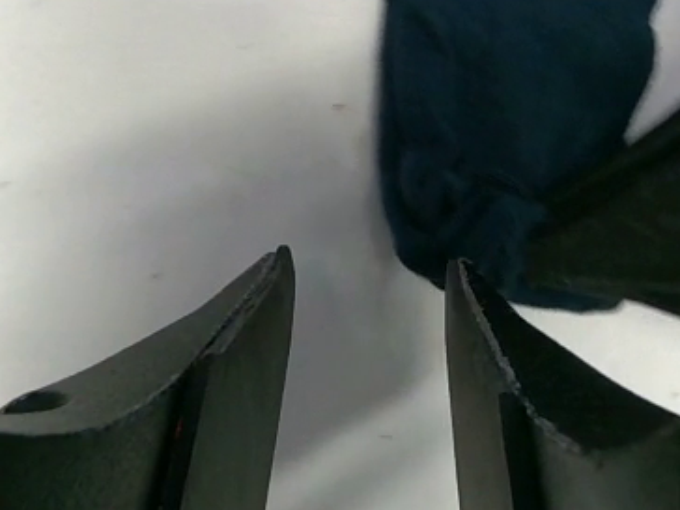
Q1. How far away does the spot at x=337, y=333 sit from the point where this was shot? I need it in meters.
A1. 0.179

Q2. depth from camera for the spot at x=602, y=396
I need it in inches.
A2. 3.1

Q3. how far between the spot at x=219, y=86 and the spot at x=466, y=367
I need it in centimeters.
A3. 8.7

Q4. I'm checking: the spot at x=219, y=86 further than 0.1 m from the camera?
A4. Yes.

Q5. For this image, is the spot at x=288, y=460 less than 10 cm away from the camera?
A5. No.

